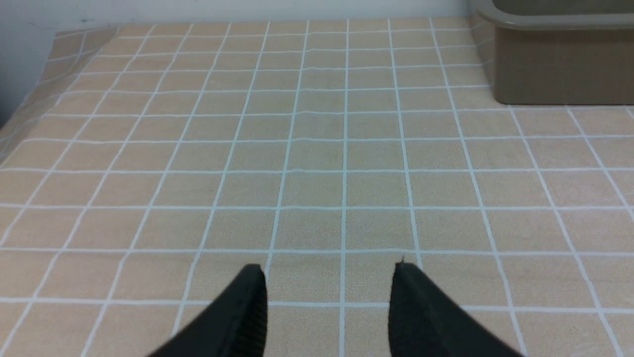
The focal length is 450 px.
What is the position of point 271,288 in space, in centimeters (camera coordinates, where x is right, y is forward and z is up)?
(-2.8, 26.8, -6.2)

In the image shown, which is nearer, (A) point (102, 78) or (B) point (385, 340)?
(B) point (385, 340)

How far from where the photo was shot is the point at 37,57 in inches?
23.98

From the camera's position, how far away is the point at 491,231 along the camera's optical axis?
29.4 cm

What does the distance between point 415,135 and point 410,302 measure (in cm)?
28.4

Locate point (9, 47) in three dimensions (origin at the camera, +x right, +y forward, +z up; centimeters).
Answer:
(-41.4, 59.9, 18.3)

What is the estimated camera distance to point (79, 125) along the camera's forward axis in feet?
1.280

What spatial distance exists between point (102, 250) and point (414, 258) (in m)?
0.201

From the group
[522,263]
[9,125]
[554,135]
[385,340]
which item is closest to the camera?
[385,340]

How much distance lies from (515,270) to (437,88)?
0.661 feet

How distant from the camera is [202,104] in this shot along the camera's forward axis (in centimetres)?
40.9

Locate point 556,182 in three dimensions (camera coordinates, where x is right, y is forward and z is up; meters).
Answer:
(0.172, 0.324, 0.001)

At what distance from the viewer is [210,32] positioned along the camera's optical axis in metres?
0.517

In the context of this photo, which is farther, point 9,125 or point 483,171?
point 9,125

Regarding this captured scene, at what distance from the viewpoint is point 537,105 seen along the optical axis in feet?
1.284

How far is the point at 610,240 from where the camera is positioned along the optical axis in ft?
0.937

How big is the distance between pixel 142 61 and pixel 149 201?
0.700ft

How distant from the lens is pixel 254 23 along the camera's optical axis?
0.533 metres

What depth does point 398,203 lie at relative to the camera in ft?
1.030

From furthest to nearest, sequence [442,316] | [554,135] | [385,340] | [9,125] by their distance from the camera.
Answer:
[9,125] → [554,135] → [385,340] → [442,316]

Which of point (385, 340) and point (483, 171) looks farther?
point (483, 171)

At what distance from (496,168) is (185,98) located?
0.277m

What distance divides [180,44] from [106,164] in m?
0.199
